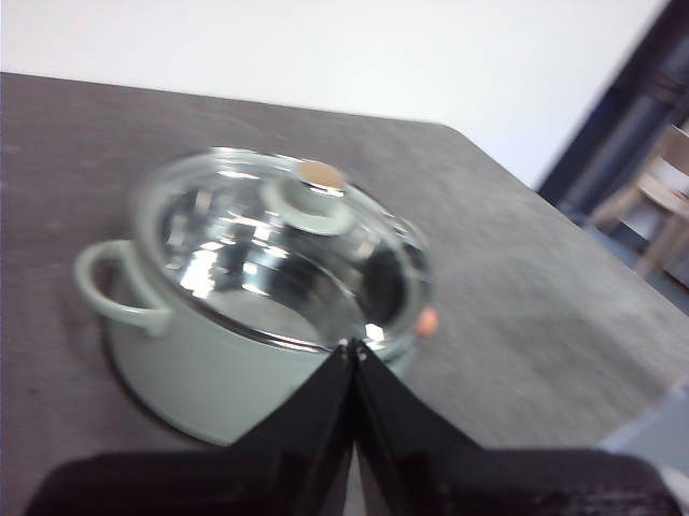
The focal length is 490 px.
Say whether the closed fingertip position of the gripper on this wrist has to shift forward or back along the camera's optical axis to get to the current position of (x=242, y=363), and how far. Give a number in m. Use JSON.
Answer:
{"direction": "forward", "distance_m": 0.168}

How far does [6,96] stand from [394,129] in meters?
0.699

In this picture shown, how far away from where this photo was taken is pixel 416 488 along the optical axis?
6.2 cm

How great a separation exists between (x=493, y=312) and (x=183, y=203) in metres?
0.444

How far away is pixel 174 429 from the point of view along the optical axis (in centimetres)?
37.0

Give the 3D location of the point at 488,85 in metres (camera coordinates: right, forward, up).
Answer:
(0.333, 1.205, 0.426)

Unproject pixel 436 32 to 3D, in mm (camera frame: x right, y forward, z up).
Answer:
(172, 1004, 463)

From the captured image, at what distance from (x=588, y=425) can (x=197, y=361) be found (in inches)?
18.23

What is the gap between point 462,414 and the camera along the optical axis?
19.62 inches

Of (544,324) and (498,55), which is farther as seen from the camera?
(498,55)

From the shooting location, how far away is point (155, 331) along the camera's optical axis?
1.001 feet

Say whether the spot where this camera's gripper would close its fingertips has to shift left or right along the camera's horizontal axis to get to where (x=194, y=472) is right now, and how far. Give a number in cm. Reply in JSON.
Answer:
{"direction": "left", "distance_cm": 1.7}

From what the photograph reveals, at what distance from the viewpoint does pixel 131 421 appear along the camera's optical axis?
1.190 feet

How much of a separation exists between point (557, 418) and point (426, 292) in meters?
0.268

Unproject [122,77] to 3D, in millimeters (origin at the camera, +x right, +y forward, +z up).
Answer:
(-350, 748, 275)

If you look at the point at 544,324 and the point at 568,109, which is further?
the point at 568,109

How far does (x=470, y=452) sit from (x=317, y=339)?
418 millimetres

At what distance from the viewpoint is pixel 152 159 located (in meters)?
0.630

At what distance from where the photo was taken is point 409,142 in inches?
40.87

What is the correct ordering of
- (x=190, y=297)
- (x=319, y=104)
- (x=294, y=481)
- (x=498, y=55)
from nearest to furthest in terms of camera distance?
(x=294, y=481) < (x=190, y=297) < (x=319, y=104) < (x=498, y=55)

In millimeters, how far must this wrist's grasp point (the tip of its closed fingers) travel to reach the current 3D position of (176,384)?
230

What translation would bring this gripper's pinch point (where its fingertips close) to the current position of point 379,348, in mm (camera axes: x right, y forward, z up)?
(18, 198, -34)

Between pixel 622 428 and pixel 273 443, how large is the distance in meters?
0.623

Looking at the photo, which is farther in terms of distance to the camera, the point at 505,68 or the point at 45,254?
the point at 505,68

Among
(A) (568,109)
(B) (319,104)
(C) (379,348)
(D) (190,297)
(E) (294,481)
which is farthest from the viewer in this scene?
(A) (568,109)

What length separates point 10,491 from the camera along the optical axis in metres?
0.300

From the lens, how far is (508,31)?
43.60 inches
